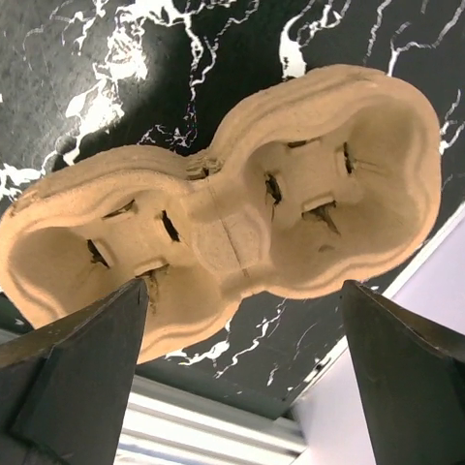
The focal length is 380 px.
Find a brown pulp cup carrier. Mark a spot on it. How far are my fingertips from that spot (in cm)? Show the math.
Where the fingertips would meet: at (242, 286), depth ≈ 14.9 cm
Brown pulp cup carrier: at (313, 191), depth ≈ 22.3 cm
Ahead = object depth - fingertip depth = 22.3 - 14.9 = 7.4 cm
Right of the fingertips ≈ 4.1 cm
Down from the fingertips ≈ -4.6 cm
Distance = √(ahead² + right² + down²) = √(7.4² + 4.1² + (-4.6)²) = 9.6 cm
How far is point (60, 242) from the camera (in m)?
0.191
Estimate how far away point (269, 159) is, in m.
0.205
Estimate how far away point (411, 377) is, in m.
0.085
